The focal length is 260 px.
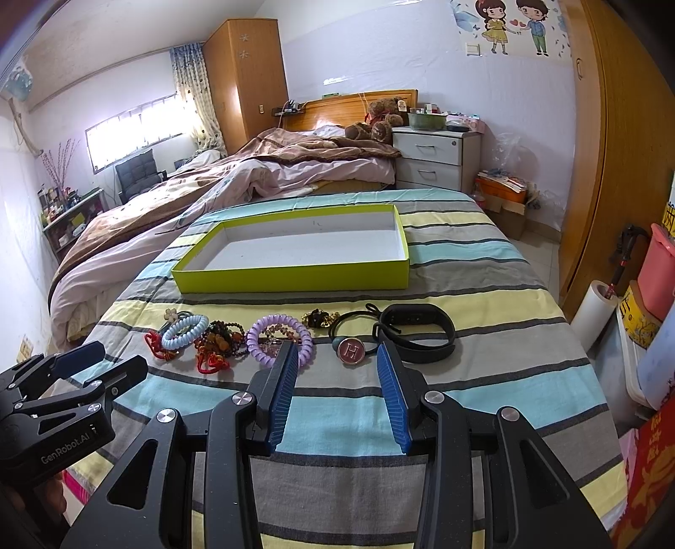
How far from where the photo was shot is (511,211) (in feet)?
3.846

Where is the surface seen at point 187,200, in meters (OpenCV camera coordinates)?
(-0.601, -0.339, 0.899)

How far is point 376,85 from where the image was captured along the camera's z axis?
1.543 m

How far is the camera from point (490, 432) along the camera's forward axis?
6.1 centimetres

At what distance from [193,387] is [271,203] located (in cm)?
40.8

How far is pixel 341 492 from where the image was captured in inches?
4.49

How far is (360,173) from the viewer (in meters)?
1.163

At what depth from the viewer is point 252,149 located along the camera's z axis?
202.9cm

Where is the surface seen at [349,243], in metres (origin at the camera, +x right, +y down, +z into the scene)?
(0.019, -0.052, 0.340)

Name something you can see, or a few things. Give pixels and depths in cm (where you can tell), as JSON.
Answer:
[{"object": "black wristband", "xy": [418, 334], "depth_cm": 20.8}, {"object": "pale blue spiral tie", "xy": [184, 332]}, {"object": "green box", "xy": [295, 276], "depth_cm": 25.6}, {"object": "lilac spiral tie", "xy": [279, 340]}]

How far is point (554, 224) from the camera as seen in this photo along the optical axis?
3.803ft

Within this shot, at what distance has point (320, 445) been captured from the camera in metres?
0.141

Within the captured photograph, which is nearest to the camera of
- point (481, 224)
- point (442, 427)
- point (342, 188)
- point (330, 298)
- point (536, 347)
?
point (442, 427)

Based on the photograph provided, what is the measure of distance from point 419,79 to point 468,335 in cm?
187.1

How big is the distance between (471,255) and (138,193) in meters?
2.782

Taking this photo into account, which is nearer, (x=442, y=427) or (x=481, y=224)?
(x=442, y=427)

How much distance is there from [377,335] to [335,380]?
0.161 ft

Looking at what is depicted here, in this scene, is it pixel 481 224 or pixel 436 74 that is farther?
pixel 436 74
